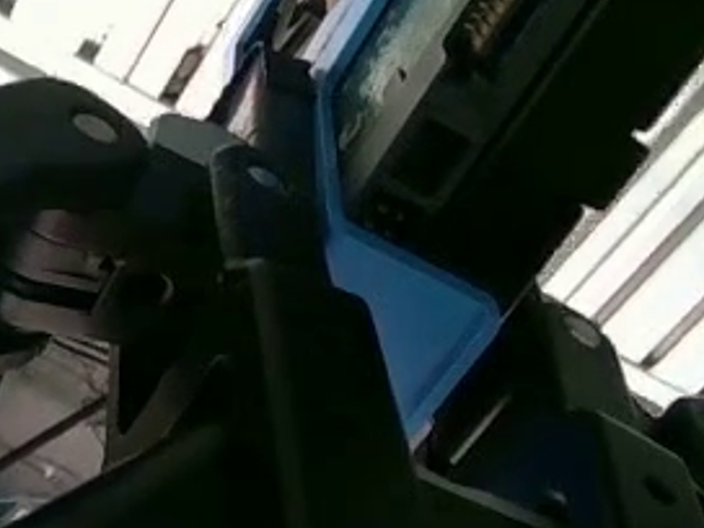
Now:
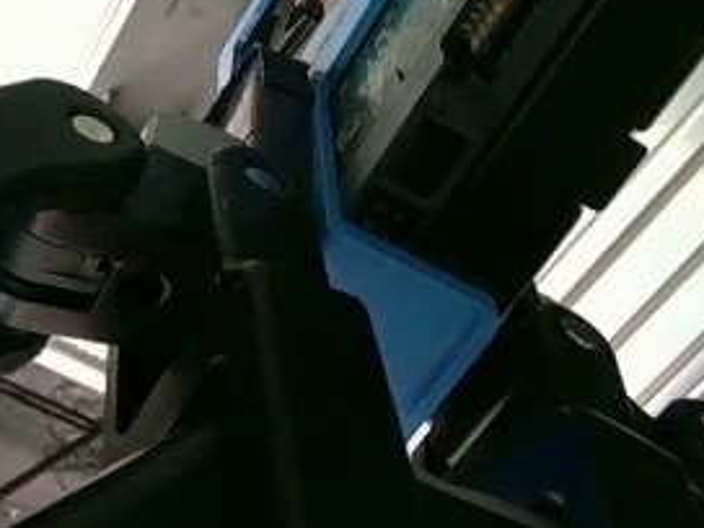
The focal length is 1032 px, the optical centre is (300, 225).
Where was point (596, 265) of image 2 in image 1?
out of view
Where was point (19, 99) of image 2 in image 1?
on the gripper
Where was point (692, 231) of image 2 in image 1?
out of view
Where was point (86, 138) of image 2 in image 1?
on the gripper
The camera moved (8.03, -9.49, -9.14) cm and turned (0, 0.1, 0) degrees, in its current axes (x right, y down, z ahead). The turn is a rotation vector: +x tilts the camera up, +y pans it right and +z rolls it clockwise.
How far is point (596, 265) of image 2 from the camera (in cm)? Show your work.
In image 1: out of view, so can't triangulate
Estimated depth ≈ 53.5 cm
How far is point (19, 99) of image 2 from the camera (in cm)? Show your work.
In image 1: it moves with the camera, so can't triangulate
Estimated depth ≈ 10.7 cm
